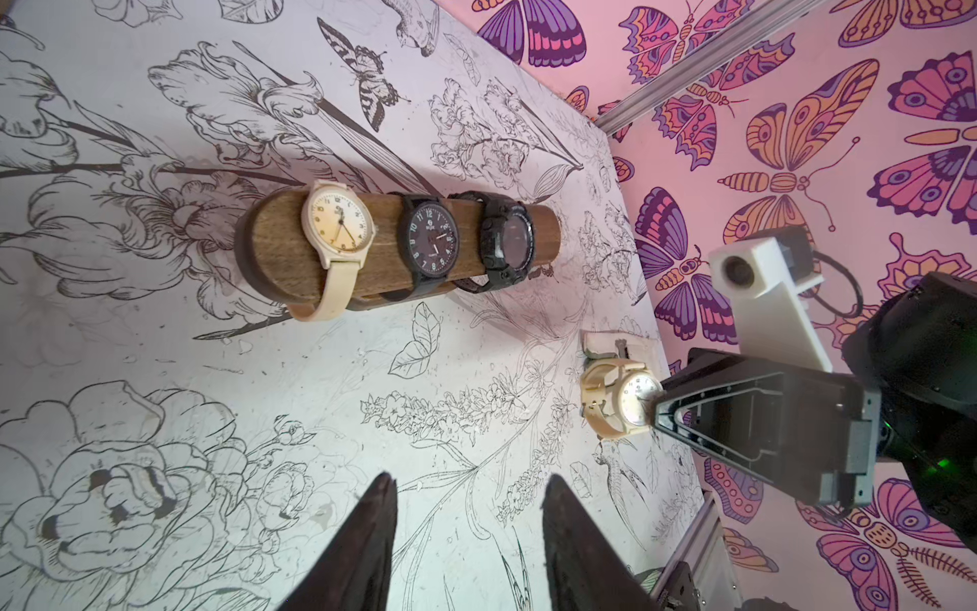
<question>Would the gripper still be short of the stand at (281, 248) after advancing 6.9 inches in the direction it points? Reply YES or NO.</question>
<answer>NO</answer>
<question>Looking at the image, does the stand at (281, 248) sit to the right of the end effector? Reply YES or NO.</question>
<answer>NO</answer>
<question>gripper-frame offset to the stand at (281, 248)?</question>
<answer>left 3.2 inches, up 1.6 inches, forward 3.1 inches</answer>
